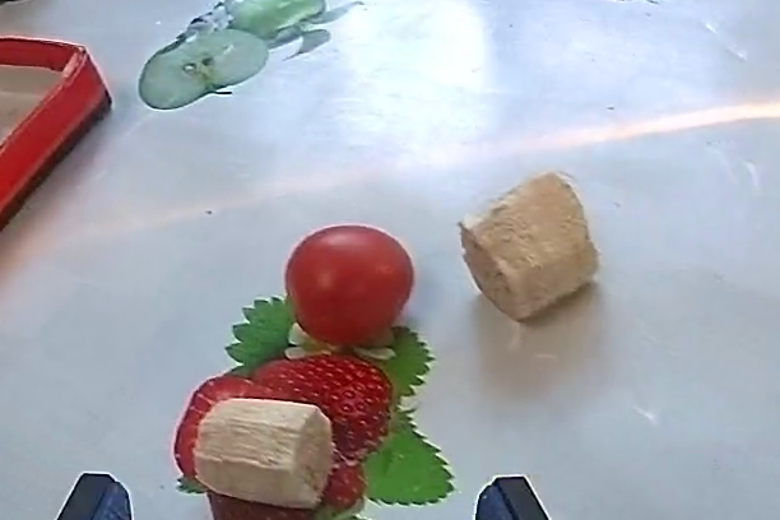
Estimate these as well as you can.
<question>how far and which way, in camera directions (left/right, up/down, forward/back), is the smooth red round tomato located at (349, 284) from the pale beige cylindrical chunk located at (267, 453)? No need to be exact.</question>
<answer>2 cm right, 4 cm up, 2 cm forward.</answer>
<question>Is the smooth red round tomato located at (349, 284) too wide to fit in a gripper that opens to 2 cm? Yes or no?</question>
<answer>Yes.</answer>
